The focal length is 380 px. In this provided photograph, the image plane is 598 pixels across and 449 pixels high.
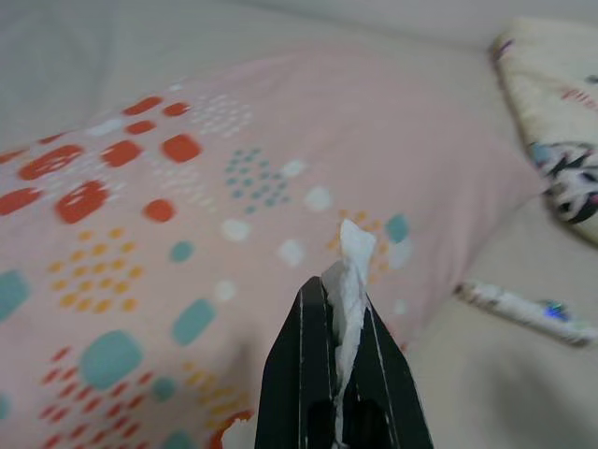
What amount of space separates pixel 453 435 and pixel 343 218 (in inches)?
7.97

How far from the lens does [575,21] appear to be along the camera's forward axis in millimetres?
764

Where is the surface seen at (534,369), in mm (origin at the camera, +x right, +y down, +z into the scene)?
(222, 138, 358)

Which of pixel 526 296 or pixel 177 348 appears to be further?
pixel 526 296

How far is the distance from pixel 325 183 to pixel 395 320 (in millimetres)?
118

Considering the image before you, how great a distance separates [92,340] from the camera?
0.670 ft

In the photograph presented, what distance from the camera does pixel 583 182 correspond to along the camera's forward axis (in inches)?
18.50

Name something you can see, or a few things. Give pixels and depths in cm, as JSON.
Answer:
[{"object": "tissue", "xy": [350, 272], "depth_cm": 8.6}]

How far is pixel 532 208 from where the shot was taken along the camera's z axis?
1.634ft

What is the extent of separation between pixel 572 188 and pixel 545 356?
8.91 inches

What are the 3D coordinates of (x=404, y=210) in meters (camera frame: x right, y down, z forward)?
(0.087, -0.012, 0.319)

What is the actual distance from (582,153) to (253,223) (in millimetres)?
486

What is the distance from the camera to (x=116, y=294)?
0.218 m

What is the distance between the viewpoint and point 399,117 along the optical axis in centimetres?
37.9

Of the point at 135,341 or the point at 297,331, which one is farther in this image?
the point at 135,341

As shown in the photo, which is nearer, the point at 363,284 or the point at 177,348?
the point at 363,284

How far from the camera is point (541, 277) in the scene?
427 mm

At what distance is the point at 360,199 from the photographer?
0.305 meters
